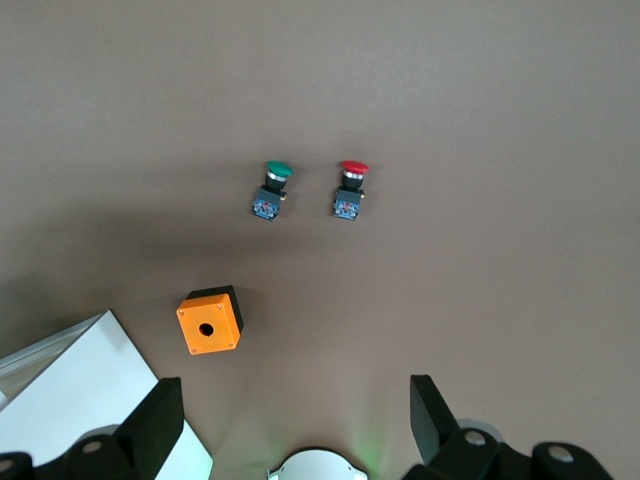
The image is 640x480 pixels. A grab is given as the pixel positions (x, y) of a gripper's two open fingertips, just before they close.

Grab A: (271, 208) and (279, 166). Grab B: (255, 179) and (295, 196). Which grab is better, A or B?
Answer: B

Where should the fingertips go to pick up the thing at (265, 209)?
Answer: [[255, 182], [293, 197]]

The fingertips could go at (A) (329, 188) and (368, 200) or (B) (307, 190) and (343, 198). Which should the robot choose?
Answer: A

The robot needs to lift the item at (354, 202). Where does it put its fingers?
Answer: [[331, 184], [370, 193]]

